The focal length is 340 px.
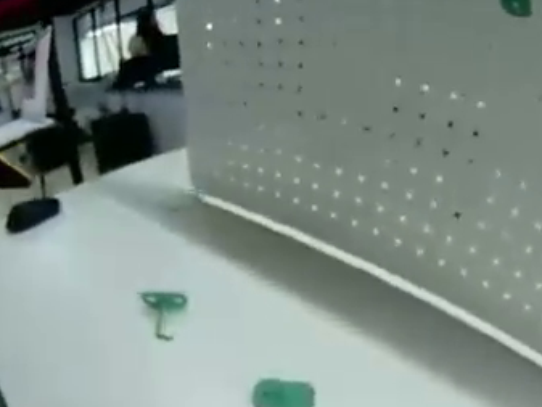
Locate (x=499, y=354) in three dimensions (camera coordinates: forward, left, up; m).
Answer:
(0.257, -0.232, -0.129)

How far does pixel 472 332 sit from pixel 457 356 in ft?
0.144

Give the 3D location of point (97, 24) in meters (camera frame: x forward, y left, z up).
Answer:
(4.789, 2.758, 3.290)

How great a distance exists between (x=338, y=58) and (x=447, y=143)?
12.7 centimetres

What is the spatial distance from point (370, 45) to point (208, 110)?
23.6 cm

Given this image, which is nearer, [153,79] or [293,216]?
[293,216]

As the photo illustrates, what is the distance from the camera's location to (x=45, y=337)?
24.7 cm

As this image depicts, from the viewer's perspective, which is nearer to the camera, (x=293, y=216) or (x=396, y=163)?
(x=396, y=163)

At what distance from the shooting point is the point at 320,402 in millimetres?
214

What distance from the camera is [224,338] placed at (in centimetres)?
26.8

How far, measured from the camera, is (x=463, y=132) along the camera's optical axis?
10.15 inches

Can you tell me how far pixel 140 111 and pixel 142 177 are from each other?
2.338 m

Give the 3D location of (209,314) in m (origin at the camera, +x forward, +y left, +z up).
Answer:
(0.293, 0.055, -0.100)

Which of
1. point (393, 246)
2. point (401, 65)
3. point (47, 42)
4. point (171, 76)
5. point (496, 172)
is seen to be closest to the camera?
point (496, 172)

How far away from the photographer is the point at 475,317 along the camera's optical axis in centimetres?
29.1

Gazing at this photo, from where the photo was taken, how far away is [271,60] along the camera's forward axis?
1.163 feet

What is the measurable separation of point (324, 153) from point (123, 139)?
8.430 ft

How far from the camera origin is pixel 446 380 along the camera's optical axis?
23.3cm

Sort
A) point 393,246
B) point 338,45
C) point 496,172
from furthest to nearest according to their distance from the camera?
point 393,246, point 338,45, point 496,172

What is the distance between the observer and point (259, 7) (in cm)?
33.5

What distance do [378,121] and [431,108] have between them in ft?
0.180

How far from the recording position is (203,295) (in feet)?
1.039
